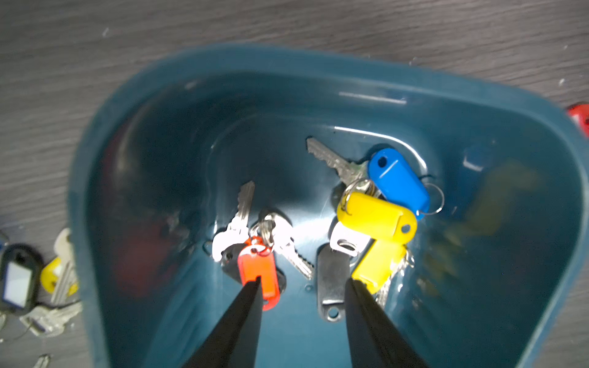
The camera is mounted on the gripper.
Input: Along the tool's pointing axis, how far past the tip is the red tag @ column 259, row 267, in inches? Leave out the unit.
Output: 1.1
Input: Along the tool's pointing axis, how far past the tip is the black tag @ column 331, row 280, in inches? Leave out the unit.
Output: 1.2
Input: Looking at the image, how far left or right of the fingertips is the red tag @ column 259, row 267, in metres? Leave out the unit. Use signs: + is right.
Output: -0.024
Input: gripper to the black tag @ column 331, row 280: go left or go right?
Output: right
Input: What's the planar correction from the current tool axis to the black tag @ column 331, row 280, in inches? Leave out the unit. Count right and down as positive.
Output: [0.9, 1.2]
